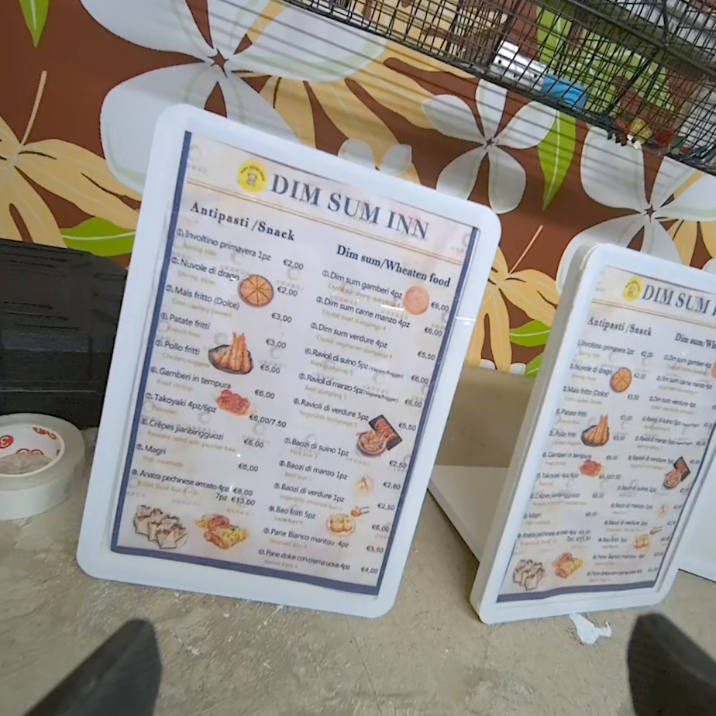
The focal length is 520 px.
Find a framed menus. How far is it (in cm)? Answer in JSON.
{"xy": [311, 270], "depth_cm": 25.5}
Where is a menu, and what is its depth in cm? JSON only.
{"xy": [662, 345], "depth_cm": 30.5}
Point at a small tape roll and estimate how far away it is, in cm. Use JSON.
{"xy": [1, 483], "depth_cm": 27.2}
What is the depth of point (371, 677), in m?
0.270
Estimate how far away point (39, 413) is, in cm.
31.8
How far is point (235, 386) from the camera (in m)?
0.260
